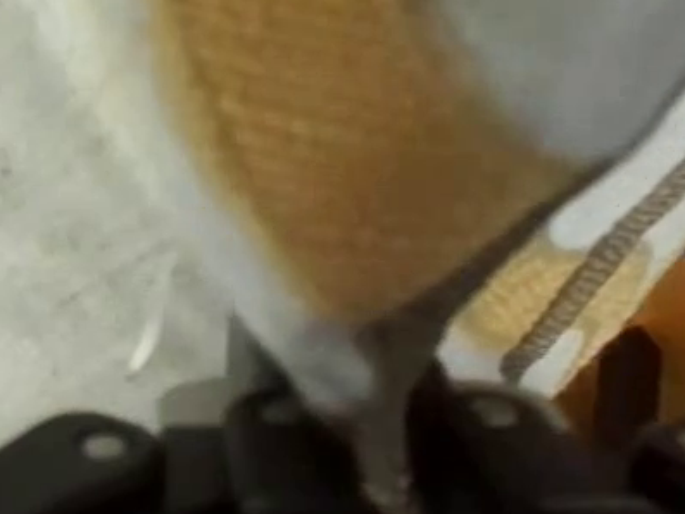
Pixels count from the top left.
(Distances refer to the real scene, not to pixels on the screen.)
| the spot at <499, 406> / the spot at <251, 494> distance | 35 mm |
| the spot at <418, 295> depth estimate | 151 mm |
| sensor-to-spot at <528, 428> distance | 132 mm |
